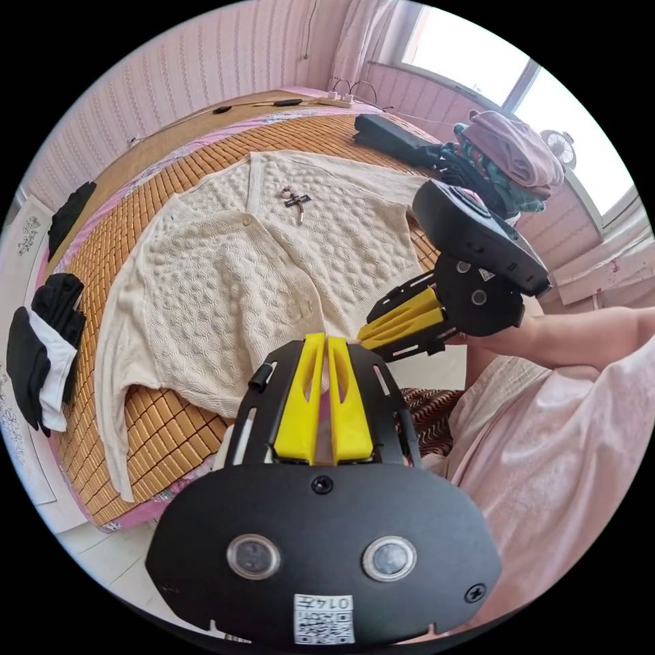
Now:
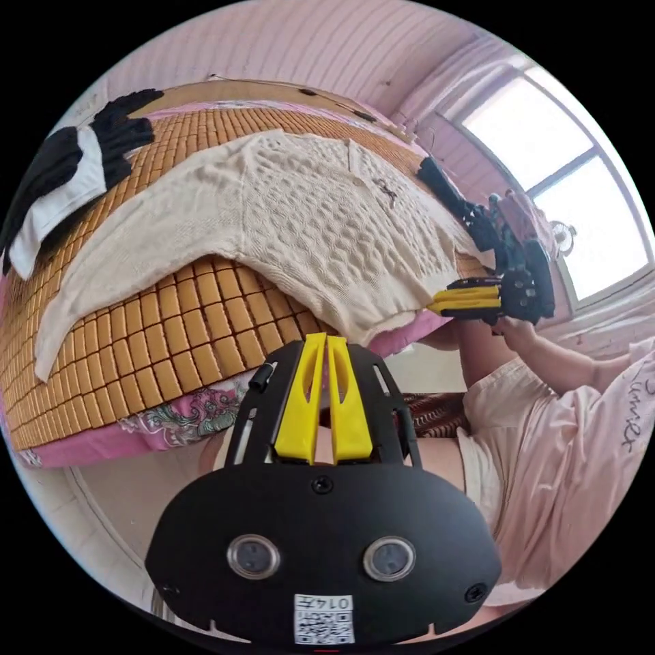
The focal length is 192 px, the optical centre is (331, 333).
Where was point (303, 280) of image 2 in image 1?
[202, 391]
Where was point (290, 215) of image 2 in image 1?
[182, 320]
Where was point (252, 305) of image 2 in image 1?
[180, 423]
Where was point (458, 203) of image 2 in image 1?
[417, 154]
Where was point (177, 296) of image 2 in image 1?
[143, 421]
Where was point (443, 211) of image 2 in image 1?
[396, 175]
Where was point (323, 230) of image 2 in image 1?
[212, 319]
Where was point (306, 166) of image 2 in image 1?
[191, 236]
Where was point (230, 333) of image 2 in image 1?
[176, 442]
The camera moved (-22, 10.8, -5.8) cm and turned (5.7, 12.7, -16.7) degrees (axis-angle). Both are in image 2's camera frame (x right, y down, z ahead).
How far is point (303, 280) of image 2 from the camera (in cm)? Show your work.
Match in image 1: (202, 391)
Lens distortion: too large to triangulate
Depth by eye: about 23.8 cm
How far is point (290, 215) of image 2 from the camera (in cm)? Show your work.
Match in image 1: (182, 320)
Lens distortion: too large to triangulate
Depth by eye: about 26.4 cm
